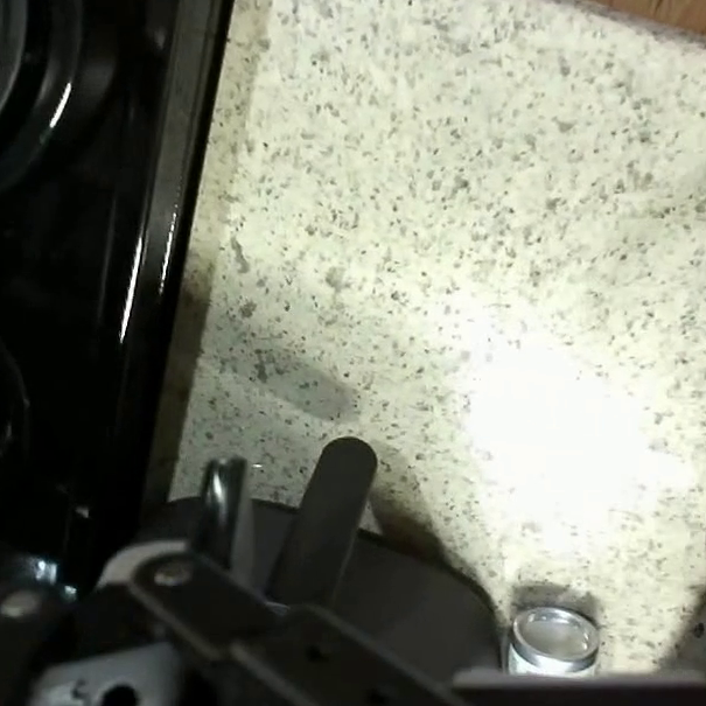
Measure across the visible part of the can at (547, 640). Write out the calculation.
Physical size ≈ 5.5 cm
Endpoints: (508, 638), (599, 644)
Apparent size = sqrt((599 - 508)^2 + (644 - 638)^2) = 91 px
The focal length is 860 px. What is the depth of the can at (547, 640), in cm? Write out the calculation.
Depth = focal length * physical size / apparent size = 860 * 5.5 / 91 = 52.0 cm
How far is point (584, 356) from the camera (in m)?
0.458
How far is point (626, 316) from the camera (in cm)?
44.3
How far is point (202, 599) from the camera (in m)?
0.111
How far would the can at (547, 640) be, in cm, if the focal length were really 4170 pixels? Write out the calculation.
Depth = focal length * physical size / apparent size = 4170 * 5.5 / 91 = 252.0 cm
